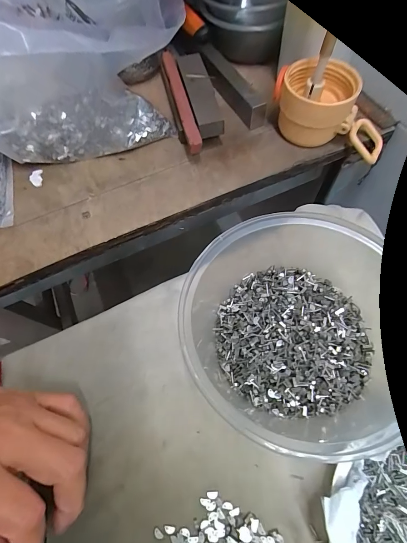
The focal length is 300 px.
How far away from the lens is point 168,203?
263 millimetres

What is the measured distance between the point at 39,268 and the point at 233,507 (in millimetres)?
221

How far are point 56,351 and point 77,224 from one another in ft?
0.35

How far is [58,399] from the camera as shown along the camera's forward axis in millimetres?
199

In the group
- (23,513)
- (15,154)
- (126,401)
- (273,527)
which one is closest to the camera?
(23,513)

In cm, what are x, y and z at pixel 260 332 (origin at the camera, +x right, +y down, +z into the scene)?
(4.0, 4.2, 20.7)

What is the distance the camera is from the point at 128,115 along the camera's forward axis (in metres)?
0.29

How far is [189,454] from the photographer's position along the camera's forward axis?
0.658 ft

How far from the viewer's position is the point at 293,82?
0.27 metres

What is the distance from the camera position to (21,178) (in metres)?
0.29

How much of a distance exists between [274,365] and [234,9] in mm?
324

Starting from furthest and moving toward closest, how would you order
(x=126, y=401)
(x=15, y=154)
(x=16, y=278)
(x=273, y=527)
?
1. (x=15, y=154)
2. (x=16, y=278)
3. (x=126, y=401)
4. (x=273, y=527)

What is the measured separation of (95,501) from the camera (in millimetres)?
194

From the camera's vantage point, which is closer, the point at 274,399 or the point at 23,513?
the point at 23,513

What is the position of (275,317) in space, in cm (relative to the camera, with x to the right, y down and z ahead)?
(5.0, 3.1, 20.6)

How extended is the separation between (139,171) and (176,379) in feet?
0.62

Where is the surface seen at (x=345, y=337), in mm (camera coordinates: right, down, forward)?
(96, 44, 201)

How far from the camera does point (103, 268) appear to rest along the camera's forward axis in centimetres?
30.9

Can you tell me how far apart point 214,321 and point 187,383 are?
0.05 m

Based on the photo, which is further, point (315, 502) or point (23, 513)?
point (315, 502)

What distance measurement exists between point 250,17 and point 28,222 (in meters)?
0.29

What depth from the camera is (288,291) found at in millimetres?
217

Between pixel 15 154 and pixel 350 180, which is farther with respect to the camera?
pixel 350 180
